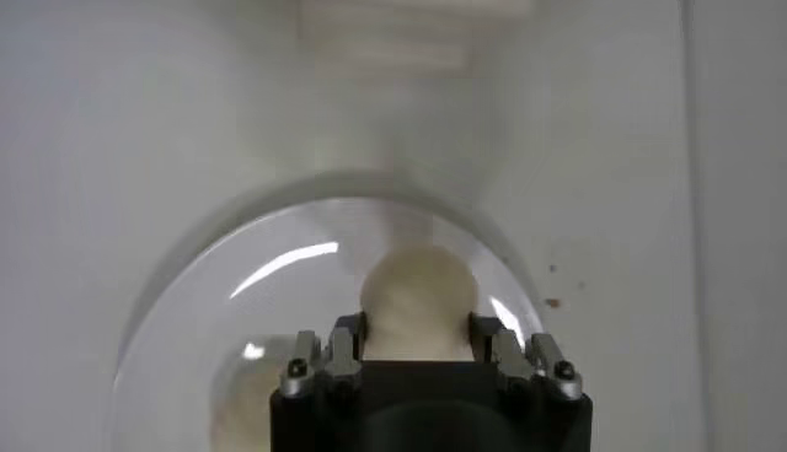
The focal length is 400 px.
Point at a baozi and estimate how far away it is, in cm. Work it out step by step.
Pixel: (418, 302)
Edges: (360, 302), (476, 302)
Span in the image = 476 − 360 = 116 px
True span ≈ 6.5 cm
Distance = focal length × true span ÷ span in the image = 400 × 6.5 ÷ 116 = 22.4 cm
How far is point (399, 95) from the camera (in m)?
0.340
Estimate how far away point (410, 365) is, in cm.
16.4
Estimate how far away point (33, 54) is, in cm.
29.0
